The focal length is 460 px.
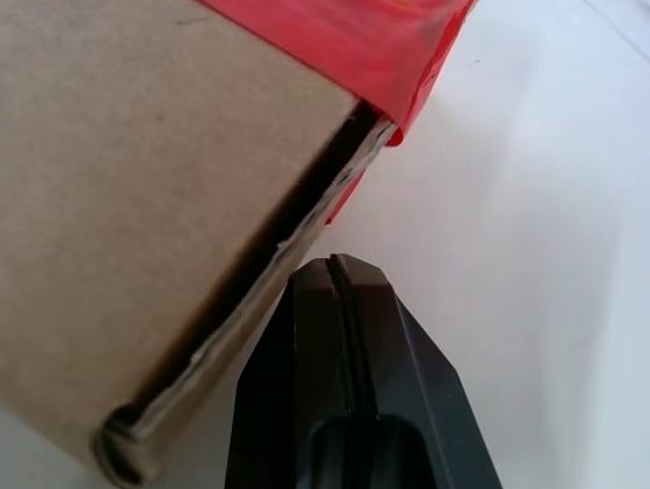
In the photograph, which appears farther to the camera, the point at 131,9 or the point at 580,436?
the point at 580,436

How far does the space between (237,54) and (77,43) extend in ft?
0.07

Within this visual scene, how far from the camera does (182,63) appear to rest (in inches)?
2.61

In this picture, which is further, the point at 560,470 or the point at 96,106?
the point at 560,470

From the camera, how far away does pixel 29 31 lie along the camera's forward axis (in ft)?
0.21

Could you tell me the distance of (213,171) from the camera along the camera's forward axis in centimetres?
6.1

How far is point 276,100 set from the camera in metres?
0.07

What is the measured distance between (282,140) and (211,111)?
11mm

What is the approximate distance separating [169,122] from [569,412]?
129mm

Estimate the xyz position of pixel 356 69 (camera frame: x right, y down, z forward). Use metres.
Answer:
(0.005, -0.027, 0.070)

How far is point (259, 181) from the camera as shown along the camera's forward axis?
6.2 cm

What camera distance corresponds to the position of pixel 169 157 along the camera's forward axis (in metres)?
0.06

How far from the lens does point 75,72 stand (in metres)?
0.06

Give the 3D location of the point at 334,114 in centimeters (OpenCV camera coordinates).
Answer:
(0.1, -1.9, 6.7)

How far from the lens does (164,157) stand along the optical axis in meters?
0.06

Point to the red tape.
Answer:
(328, 18)

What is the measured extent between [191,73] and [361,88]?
0.082 ft
